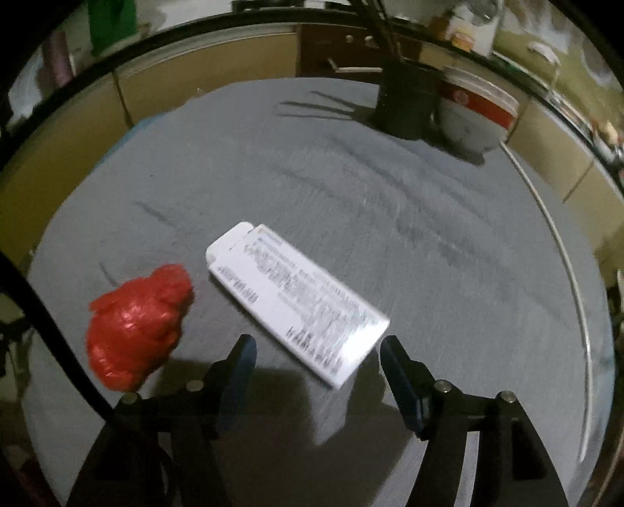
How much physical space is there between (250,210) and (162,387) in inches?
5.59

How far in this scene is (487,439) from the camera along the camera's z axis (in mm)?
55

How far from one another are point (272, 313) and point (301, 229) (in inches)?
2.81

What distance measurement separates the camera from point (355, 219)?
17.7 cm

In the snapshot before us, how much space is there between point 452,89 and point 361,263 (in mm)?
244

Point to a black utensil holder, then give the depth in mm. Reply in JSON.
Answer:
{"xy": [406, 101], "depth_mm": 211}

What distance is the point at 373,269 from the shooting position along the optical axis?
0.158 meters

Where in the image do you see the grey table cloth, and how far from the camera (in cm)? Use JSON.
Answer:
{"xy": [429, 254], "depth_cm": 16.7}

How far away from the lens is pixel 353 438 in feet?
0.353

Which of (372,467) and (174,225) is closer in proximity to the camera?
(372,467)

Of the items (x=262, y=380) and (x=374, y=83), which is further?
(x=374, y=83)

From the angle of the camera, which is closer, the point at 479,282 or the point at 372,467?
the point at 372,467

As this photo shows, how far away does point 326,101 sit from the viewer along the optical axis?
11.50 inches

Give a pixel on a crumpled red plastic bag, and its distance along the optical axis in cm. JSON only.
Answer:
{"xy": [135, 326], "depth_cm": 8.5}

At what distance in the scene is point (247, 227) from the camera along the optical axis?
16.1 centimetres

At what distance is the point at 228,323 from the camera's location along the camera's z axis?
135mm

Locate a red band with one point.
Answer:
(483, 107)

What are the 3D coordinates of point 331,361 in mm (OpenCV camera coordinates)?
(8, 43, 114)

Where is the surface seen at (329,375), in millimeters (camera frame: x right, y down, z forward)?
(7, 50, 111)

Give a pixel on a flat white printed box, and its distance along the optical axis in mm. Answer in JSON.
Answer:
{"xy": [298, 304], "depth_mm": 127}

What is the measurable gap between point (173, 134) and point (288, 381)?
32.3 centimetres

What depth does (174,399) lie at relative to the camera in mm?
65
